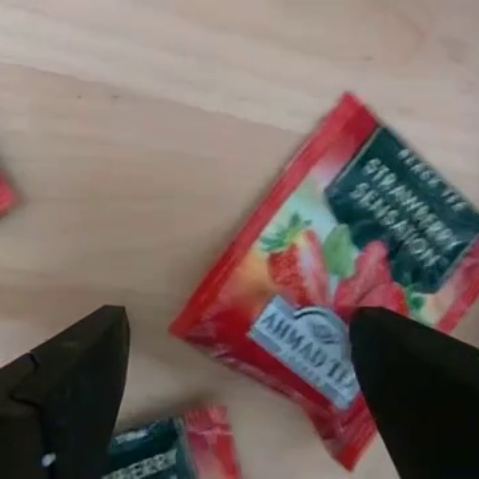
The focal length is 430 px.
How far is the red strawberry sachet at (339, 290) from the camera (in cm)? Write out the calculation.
Real size ≈ 7.1 cm
Edges: (265, 383), (435, 172)
Apparent size = √((435 - 265)² + (383 - 172)²) = 271 px
Distance from the camera = focal length × real size / apparent size = 430 × 7.1 / 271 = 11.3 cm
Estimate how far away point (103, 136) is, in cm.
10.0
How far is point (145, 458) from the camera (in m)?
0.111
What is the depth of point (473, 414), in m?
0.065
